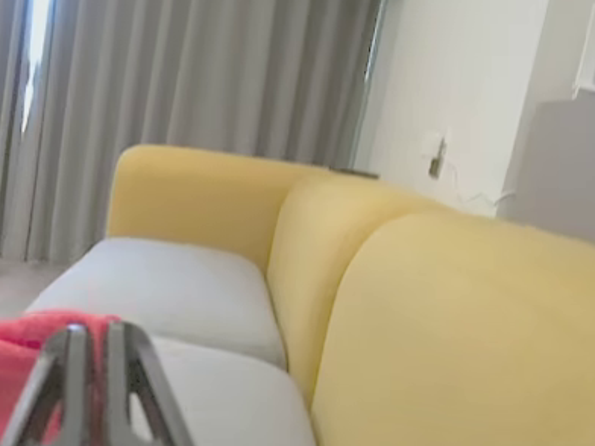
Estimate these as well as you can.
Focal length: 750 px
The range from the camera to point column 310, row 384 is 1.44 meters.
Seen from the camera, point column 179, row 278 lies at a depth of 1.87 meters.
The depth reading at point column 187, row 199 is 2.55 meters.
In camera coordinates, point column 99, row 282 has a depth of 1.72 meters.
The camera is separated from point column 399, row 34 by 2.89 meters.
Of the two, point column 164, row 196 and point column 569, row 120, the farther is point column 164, row 196.
